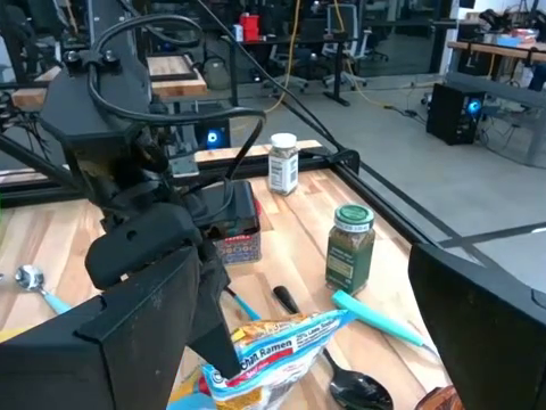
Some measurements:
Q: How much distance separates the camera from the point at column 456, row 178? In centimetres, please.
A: ~281.0 centimetres
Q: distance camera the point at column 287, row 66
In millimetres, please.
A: ~4669 millimetres
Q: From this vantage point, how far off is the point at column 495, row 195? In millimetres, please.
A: ~2560 millimetres
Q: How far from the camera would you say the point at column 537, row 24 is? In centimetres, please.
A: ~317.5 centimetres
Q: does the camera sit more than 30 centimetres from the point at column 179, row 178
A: Yes
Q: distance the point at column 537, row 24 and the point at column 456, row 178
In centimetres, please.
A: ~169.0 centimetres
